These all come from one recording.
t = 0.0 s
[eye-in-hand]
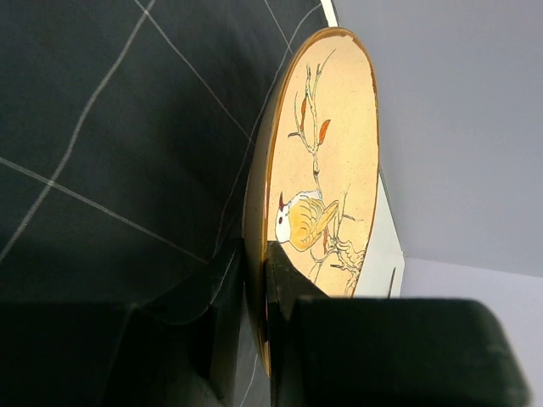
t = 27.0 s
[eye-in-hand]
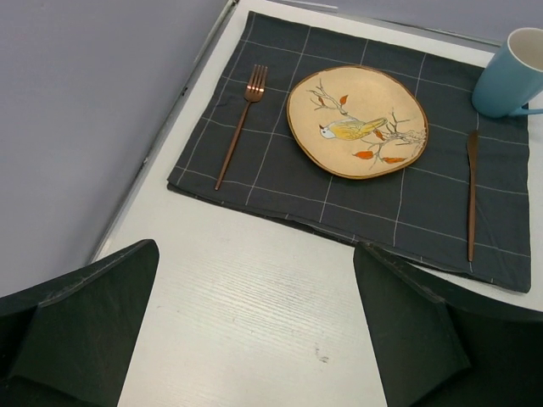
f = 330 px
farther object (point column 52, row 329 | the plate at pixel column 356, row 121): the plate at pixel column 356, row 121
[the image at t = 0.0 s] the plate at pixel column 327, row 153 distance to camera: 21 centimeters
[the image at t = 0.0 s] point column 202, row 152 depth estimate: 18 centimeters
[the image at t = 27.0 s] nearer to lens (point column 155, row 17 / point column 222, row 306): point column 222, row 306
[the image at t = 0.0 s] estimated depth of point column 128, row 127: 14 centimeters
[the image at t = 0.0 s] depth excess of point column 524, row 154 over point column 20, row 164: 38 centimeters
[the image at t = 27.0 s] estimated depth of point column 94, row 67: 37 centimeters
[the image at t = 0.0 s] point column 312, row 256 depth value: 21 centimeters
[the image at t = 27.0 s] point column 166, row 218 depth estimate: 43 centimeters
